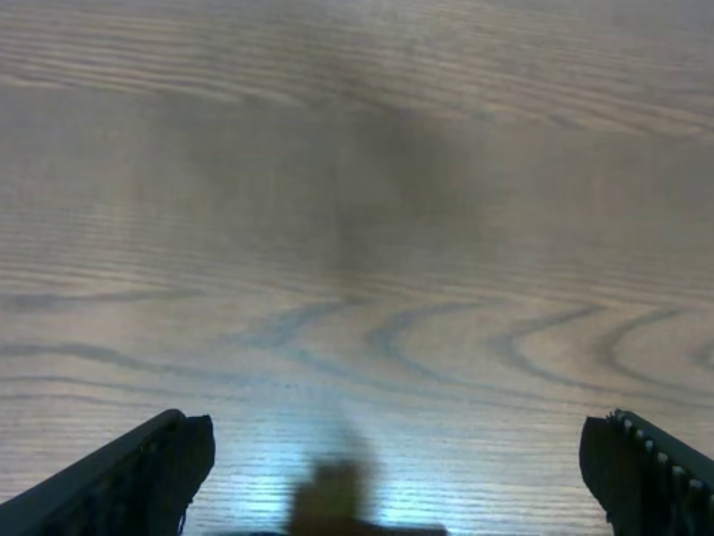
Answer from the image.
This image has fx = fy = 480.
Input: How far does the camera sit from pixel (304, 283)?
Output: 43 cm.
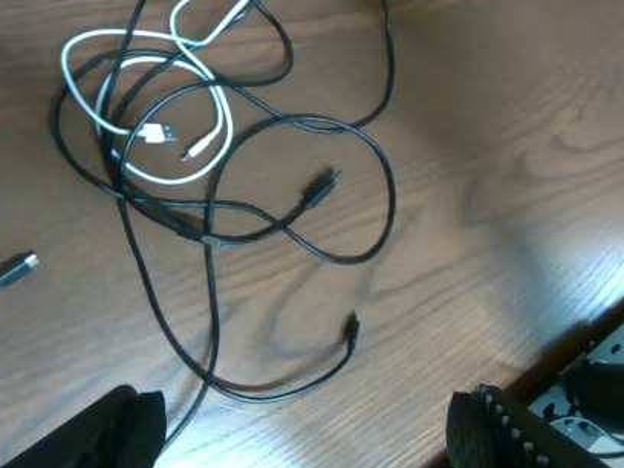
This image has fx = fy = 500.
Input: How far does the camera sit from pixel (279, 104)?
Output: 44 cm.
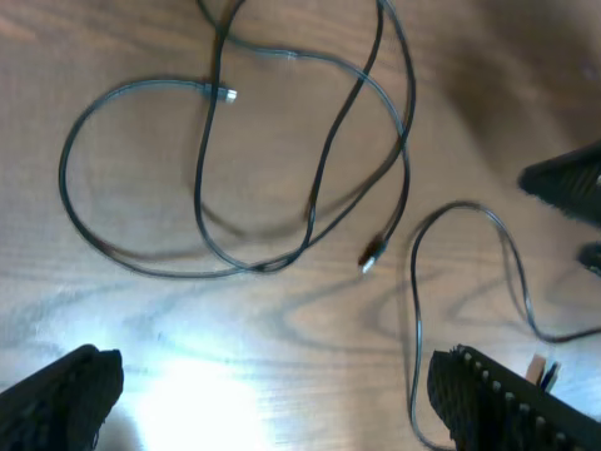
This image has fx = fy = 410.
Input: How far does the camera sit from pixel (137, 62)?
Output: 31 cm.
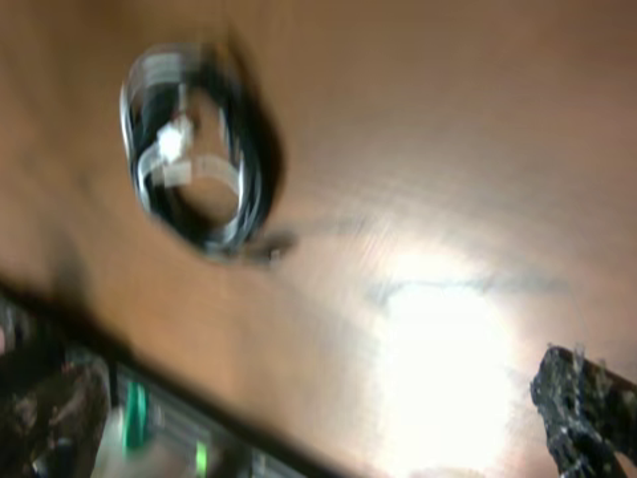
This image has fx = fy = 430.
Input: How far does the camera sit from pixel (4, 360)?
Output: 45 cm.
